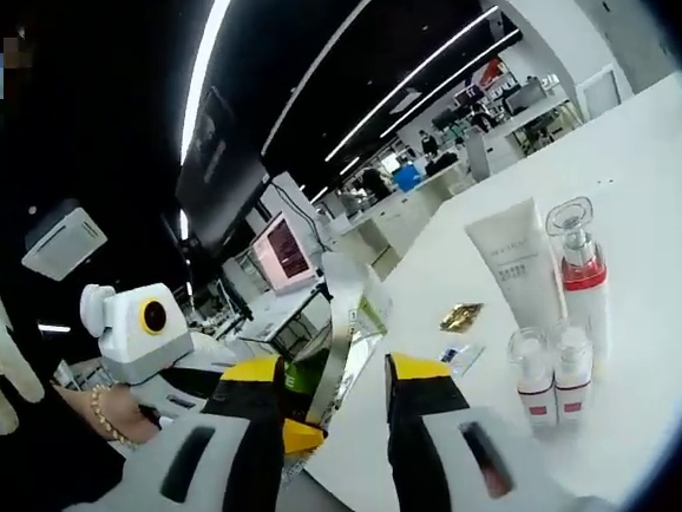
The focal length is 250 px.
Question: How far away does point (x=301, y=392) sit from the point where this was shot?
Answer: 0.12 m

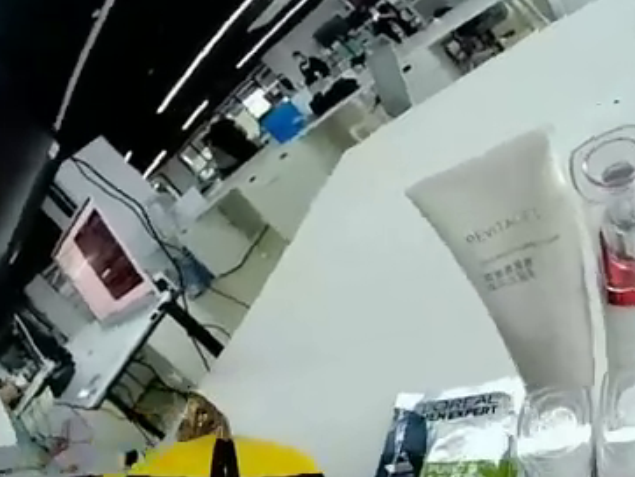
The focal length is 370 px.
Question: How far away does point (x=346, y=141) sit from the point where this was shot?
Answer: 2.96 m

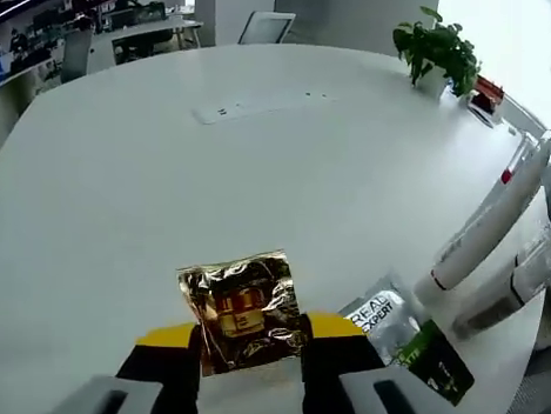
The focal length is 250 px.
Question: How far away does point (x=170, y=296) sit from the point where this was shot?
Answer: 0.18 m

